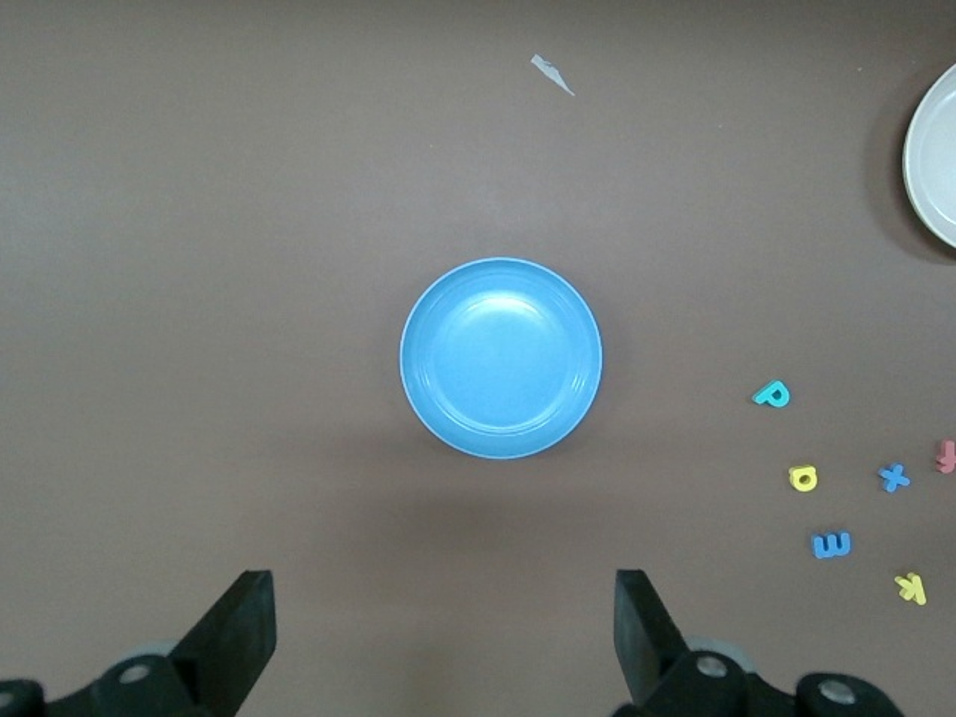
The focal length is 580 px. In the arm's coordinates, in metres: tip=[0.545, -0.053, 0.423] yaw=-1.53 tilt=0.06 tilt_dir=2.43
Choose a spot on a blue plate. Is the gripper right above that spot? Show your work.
Blue plate: at (499, 354)
Going straight down, the gripper lands at: (489, 371)
Error right in the image ≈ 0.010 m
Error up in the image ≈ 0.018 m
Image right, in the arm's axes = (cos(yaw), sin(yaw)) = (cos(-1.53), sin(-1.53)) = (0.041, -0.999)
Image up, in the arm's axes = (-sin(yaw), cos(yaw)) = (0.999, 0.041)
Move = error right · image right + error up · image up = 0.010 · (0.041, -0.999) + 0.018 · (0.999, 0.041) = (0.018, -0.009) m
Goal = tip + move = (0.545, -0.053) + (0.018, -0.009) = (0.563, -0.062) m
Distance to move = √(0.018² + (-0.009)²) = 0.02012 m
Lined up (within 0.02 m)? 0.02012 ≥ 0.02, so no
